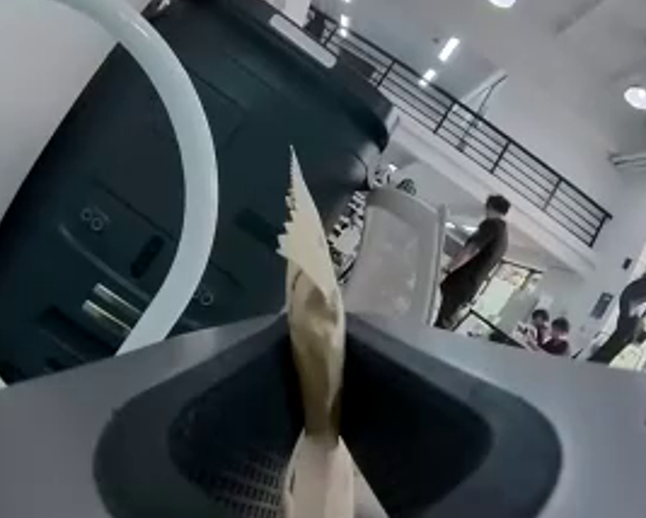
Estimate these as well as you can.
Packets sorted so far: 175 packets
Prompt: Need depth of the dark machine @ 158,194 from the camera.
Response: 57.2cm

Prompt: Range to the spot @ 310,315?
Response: 10.4cm

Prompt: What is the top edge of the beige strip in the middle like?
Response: It is jagged, with small saw-like teeth.

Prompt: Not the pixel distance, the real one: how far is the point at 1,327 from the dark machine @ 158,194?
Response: 40.7cm

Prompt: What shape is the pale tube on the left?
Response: It is a long, curved arc.

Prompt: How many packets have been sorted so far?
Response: So far, 175 packets have been sorted.

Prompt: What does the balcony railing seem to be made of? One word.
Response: Metal

